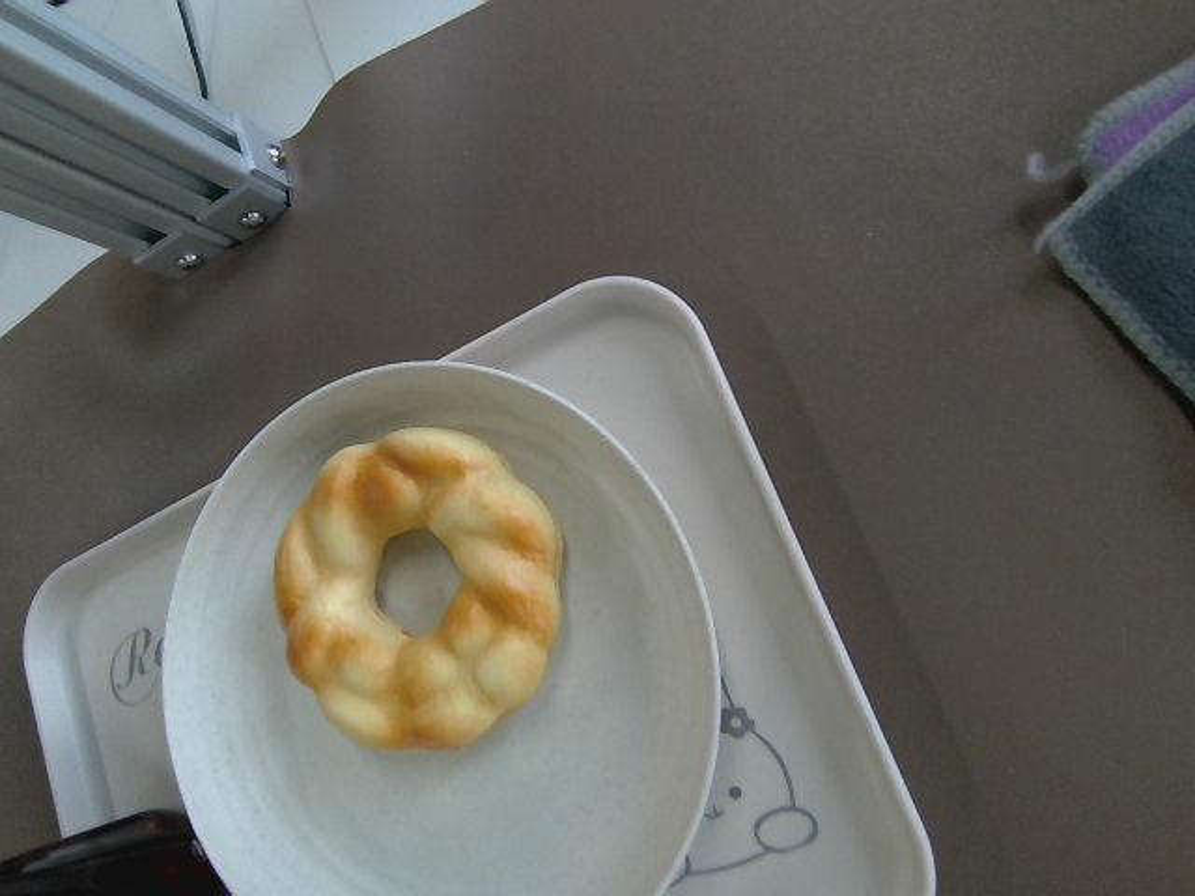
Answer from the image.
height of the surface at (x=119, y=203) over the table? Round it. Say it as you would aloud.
Five centimetres.
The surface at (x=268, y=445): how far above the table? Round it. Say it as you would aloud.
Three centimetres.
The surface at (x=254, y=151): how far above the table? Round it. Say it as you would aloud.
Two centimetres.
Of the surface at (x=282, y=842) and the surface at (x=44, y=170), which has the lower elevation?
The surface at (x=282, y=842).
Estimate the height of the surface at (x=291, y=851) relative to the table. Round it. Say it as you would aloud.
Two centimetres.
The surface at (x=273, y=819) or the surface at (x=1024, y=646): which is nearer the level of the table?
The surface at (x=1024, y=646).
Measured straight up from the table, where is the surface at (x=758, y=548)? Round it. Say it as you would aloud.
Zero centimetres.
